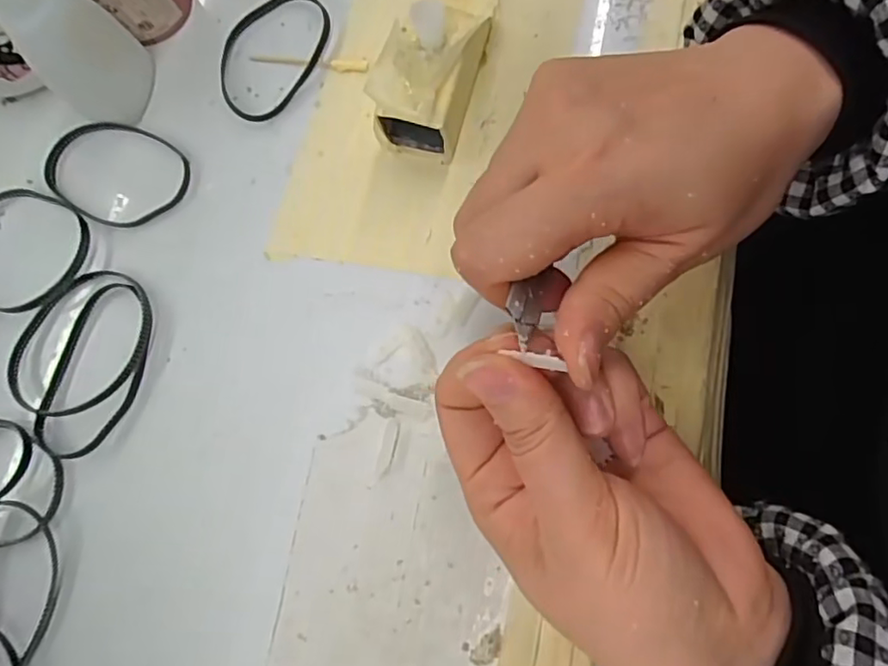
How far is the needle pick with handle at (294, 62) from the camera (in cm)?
29.9
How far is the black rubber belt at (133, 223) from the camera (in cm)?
28.7
